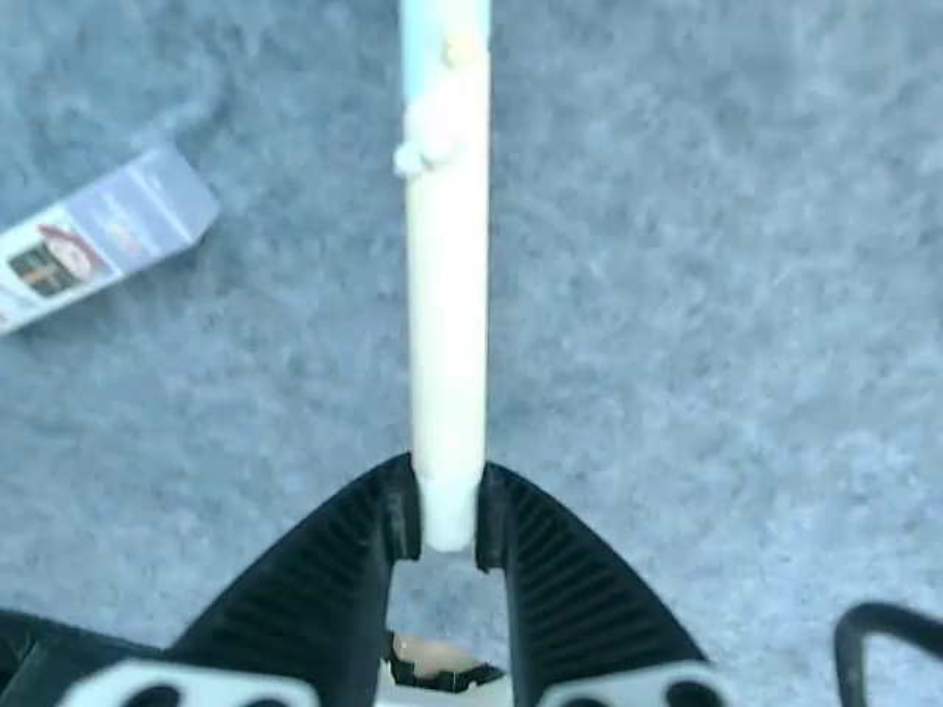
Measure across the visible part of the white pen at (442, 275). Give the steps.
Real span ≈ 1.3 cm
Opposite edges: (407, 275), (488, 276)
Apparent span = √((488 - 407)² + (276 - 275)²) = 81 px
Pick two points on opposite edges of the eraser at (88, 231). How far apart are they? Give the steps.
Real span ≈ 1.7 cm
Opposite edges: (68, 196), (116, 282)
Apparent span = √((116 - 68)² + (282 - 196)²) = 98 px
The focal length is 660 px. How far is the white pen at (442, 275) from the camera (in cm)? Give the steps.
Distance from the camera = focal length × real span / apparent span = 660 × 1.3 / 81 = 10.6 cm
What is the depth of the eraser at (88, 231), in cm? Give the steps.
Distance from the camera = focal length × real span / apparent span = 660 × 1.7 / 98 = 11.4 cm
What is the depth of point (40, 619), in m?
0.223
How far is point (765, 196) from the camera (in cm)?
12.2
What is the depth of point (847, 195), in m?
0.121
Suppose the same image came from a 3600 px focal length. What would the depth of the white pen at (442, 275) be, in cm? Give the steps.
Distance from the camera = focal length × real span / apparent span = 3600 × 1.3 / 81 = 57.8 cm
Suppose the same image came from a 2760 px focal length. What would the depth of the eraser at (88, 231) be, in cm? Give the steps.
Distance from the camera = focal length × real span / apparent span = 2760 × 1.7 / 98 = 47.9 cm
